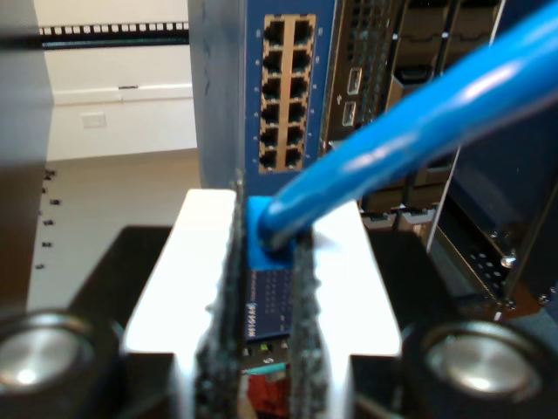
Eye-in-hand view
How far back from the lens is the spot at pixel (329, 69)?
Options: 0.279 m | 0.594 m
0.279 m
how far the spot at pixel (128, 43) from the spot at pixel (288, 30)
Options: 0.395 m | 0.844 m | 1.801 m | 3.845 m
0.844 m
At what distance from the camera does the spot at pixel (338, 84) appear?
Options: 0.162 m | 0.859 m | 0.493 m | 0.283 m
0.283 m
Roughly how far is the spot at pixel (451, 251) from the spot at pixel (282, 288) in the actual scene?
Options: 0.476 m | 0.266 m
0.266 m
How far does the spot at pixel (128, 43) lie from the point of view of this shot?
Options: 1.020 m | 0.468 m
1.020 m
